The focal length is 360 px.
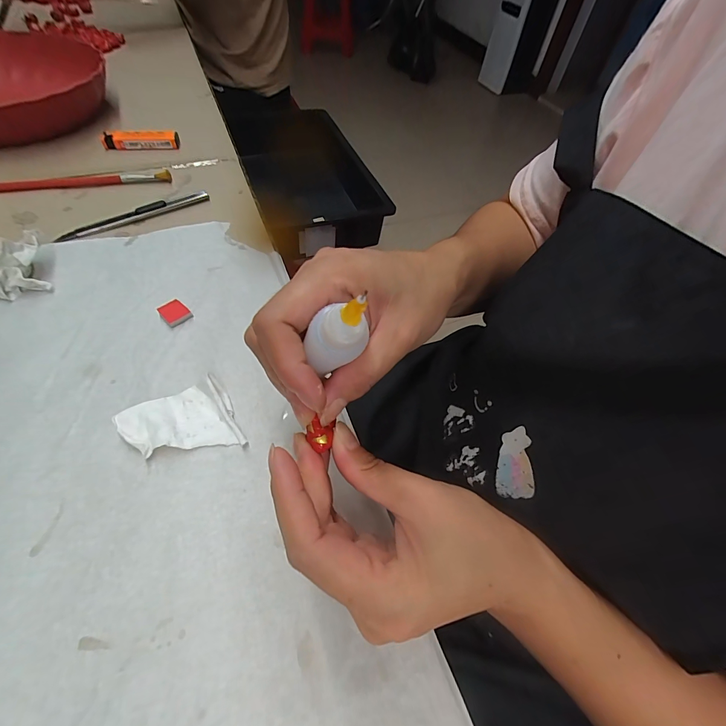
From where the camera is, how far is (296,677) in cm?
16.7

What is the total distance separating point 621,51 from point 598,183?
2645mm

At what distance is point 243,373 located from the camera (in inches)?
10.06

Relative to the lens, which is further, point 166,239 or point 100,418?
point 166,239

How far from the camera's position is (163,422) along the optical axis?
0.738 ft

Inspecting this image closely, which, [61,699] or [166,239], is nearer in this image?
[61,699]

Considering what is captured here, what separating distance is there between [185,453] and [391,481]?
0.14 meters

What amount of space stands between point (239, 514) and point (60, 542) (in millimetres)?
92

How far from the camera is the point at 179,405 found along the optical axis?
23.7 cm

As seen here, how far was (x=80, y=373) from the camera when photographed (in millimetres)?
249

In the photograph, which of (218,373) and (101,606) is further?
(218,373)

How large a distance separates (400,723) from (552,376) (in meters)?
0.18

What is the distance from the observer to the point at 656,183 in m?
0.17

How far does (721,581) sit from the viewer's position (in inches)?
5.23

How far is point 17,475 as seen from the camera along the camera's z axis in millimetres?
209

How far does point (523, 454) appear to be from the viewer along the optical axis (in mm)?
202

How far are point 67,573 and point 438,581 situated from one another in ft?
0.62

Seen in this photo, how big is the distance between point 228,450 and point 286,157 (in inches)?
34.97

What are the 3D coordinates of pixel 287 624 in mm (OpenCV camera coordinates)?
(-38, 131, 179)

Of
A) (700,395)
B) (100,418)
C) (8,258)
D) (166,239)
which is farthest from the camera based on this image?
(166,239)

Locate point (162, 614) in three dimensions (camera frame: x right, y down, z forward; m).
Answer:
(-0.100, 0.125, 0.178)

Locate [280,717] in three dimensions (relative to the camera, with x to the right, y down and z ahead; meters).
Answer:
(-0.037, 0.158, 0.159)

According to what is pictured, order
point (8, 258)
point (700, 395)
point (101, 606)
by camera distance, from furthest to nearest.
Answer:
point (8, 258)
point (101, 606)
point (700, 395)
